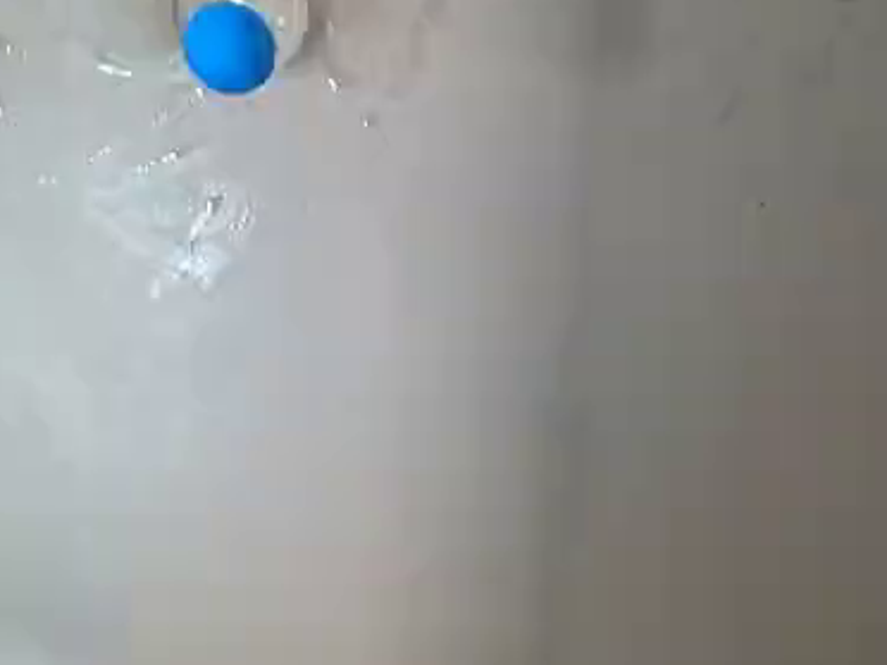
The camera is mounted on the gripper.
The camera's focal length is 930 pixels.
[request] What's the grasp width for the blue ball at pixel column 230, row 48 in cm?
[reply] around 3.4 cm
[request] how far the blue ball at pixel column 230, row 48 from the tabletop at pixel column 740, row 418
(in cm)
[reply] around 35.3 cm
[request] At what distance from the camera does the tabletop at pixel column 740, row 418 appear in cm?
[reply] around 56.6 cm
